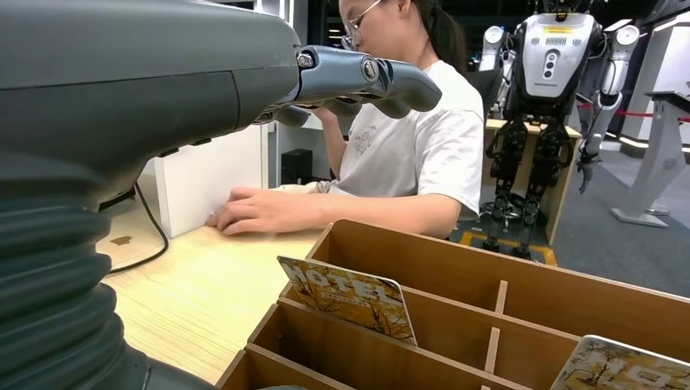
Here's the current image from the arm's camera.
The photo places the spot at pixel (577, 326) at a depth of 169 millimeters.
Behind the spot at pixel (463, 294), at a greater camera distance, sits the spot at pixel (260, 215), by 301 millimeters.
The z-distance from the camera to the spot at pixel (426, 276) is 197 millimeters.
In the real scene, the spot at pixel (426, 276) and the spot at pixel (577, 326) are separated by 75 millimeters, point to point.
